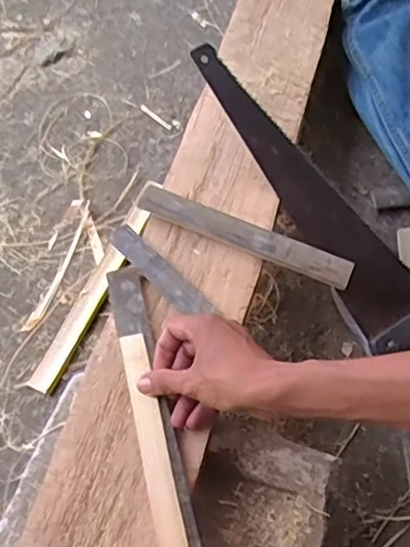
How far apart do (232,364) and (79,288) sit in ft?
1.176

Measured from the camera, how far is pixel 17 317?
745mm

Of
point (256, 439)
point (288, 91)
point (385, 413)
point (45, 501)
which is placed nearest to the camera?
point (385, 413)

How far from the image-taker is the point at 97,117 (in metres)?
0.870

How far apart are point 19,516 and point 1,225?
399 mm

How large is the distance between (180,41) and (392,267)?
49.1cm

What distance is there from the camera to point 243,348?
457 millimetres

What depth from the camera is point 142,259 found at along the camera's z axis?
0.598 metres

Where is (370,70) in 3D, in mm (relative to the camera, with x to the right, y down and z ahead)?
(200, -240, 731)

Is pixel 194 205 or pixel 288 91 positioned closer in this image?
pixel 194 205

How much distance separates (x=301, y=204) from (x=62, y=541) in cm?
40.2

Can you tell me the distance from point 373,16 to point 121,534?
0.650 m

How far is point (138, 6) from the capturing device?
0.949 m

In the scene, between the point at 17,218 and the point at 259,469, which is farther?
the point at 17,218

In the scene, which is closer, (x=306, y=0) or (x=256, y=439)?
(x=256, y=439)

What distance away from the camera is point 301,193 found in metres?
0.641

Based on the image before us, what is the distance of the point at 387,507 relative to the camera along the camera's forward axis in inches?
23.03

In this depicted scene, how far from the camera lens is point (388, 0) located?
739mm

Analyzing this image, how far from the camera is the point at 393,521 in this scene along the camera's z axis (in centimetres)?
57.7

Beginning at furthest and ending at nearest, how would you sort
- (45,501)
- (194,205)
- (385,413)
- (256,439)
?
1. (194,205)
2. (256,439)
3. (45,501)
4. (385,413)

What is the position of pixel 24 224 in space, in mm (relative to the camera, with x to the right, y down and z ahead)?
(-231, -60, 805)

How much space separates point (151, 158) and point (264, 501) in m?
0.489

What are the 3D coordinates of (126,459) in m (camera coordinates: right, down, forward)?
(-0.068, 0.161, 0.503)
